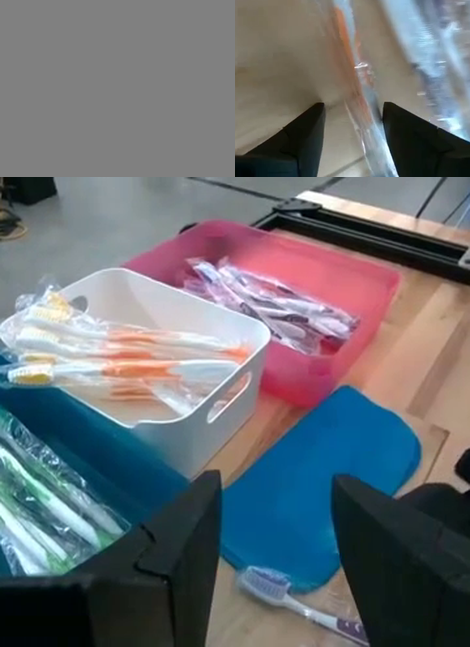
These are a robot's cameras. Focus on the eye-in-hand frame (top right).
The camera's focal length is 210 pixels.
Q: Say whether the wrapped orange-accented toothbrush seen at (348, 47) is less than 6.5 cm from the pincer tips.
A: Yes
